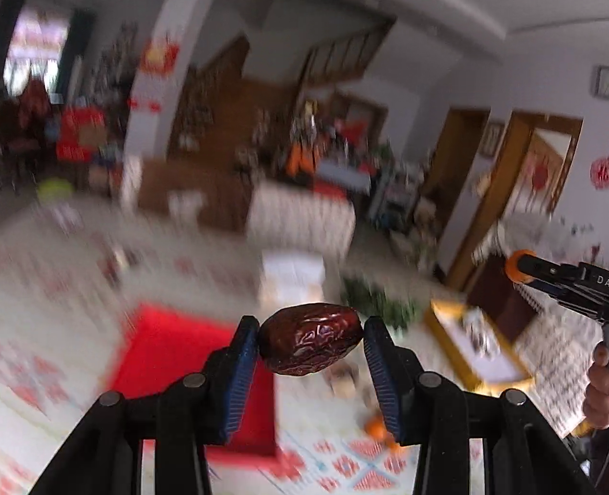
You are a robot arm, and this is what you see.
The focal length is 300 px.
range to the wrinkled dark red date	0.3 ft
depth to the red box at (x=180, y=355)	1.3 ft
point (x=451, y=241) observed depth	10.2 ft
